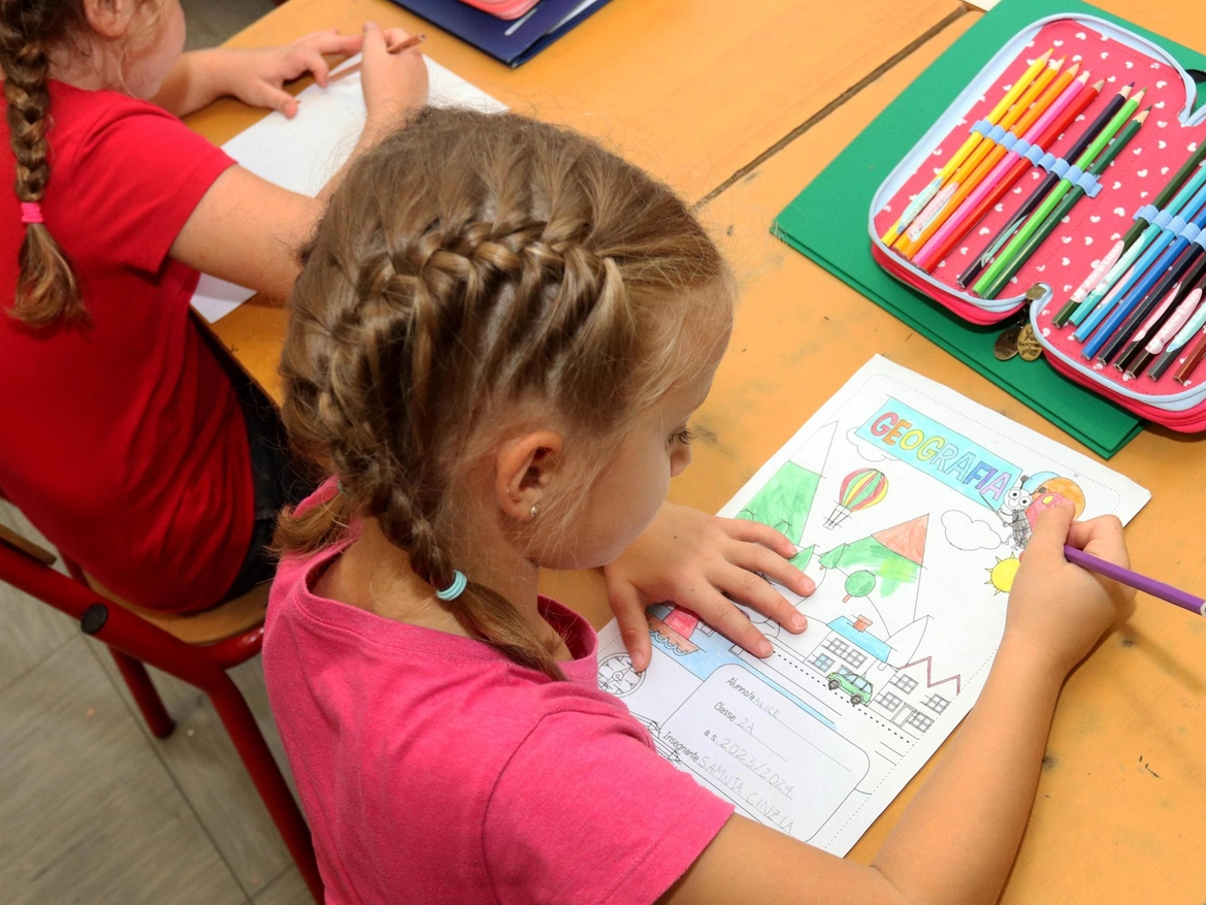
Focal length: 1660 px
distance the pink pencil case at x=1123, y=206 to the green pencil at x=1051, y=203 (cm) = 4.7
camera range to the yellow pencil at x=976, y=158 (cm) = 111.2
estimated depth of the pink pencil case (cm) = 107.3
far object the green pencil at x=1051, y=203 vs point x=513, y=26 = point x=513, y=26
